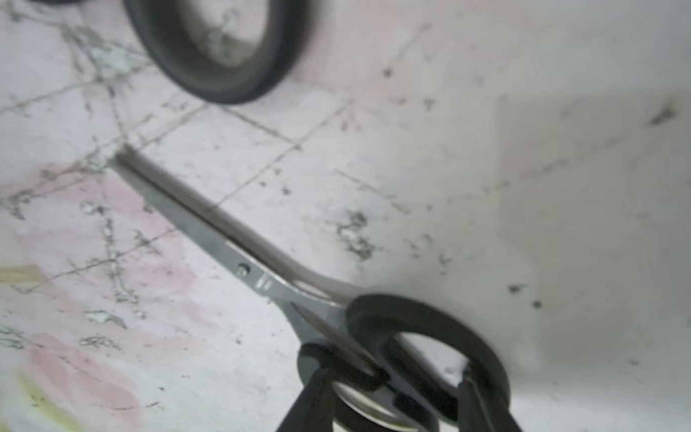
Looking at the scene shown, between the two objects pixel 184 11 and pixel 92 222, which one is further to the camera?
pixel 92 222

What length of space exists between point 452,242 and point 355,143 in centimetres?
2.9

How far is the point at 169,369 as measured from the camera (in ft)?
0.475

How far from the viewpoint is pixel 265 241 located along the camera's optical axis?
0.091 meters

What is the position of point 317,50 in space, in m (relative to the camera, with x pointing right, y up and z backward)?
(-0.005, 0.028, -0.061)

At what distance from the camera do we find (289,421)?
0.259ft

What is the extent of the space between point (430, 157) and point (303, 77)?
0.028 m

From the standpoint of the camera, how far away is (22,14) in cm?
7.9

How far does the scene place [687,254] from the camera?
57 mm

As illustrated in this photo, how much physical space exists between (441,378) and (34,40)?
0.412 feet

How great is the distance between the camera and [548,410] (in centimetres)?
9.1

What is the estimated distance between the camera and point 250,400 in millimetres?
139

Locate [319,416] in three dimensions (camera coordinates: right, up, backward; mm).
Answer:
(-5, -43, -82)

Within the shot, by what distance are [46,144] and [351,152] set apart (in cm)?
8.3

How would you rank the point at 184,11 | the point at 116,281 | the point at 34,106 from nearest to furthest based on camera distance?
the point at 184,11 < the point at 34,106 < the point at 116,281

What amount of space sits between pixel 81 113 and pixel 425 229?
0.280 feet

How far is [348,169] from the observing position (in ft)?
0.236

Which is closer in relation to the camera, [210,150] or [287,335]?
[210,150]

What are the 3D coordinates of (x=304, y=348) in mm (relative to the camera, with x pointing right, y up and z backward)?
(-11, -37, -108)

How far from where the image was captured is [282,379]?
12.5 centimetres

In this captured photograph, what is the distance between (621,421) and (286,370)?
0.331 feet

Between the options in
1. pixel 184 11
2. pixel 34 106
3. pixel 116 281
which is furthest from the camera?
pixel 116 281

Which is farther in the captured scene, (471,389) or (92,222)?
(92,222)
